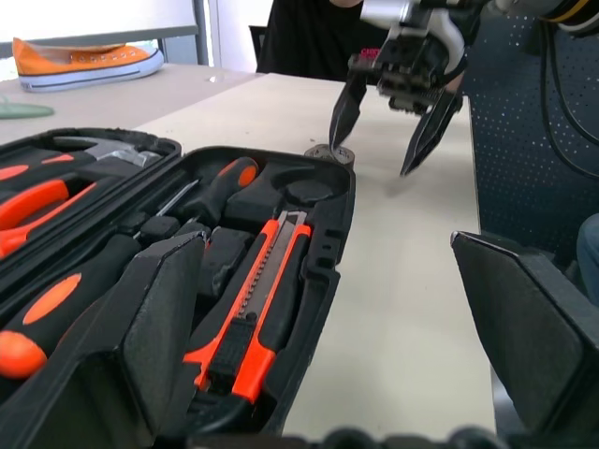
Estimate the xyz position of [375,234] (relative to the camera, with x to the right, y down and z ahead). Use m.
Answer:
(0.052, 0.006, 0.254)

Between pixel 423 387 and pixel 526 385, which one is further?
pixel 423 387

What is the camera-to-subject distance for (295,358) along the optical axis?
5.48 inches

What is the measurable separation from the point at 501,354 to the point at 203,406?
0.099 meters

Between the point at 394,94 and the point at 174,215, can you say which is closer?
the point at 174,215

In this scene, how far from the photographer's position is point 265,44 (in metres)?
1.040

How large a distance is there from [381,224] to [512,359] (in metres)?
0.193

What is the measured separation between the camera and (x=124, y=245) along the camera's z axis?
19.3cm

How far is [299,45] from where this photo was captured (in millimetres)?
953

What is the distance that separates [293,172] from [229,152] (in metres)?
0.059

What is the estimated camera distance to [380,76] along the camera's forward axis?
0.982ft

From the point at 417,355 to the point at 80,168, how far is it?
0.834ft

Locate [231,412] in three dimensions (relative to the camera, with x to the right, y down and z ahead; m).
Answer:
(-0.023, 0.064, 0.125)

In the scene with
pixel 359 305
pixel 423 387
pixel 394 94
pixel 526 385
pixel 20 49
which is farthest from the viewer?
pixel 20 49

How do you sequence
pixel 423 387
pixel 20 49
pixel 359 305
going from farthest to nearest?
pixel 20 49, pixel 359 305, pixel 423 387

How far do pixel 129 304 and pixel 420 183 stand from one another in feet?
0.977

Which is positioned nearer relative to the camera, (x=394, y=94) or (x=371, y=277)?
(x=371, y=277)

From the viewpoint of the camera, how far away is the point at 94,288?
0.167 meters

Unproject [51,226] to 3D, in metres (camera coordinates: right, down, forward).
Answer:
(-0.132, 0.001, 0.195)

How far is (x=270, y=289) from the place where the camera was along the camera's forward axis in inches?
7.08

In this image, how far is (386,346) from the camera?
0.171 meters

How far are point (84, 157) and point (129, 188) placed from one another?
7.5cm

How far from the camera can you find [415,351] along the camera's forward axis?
0.556 ft
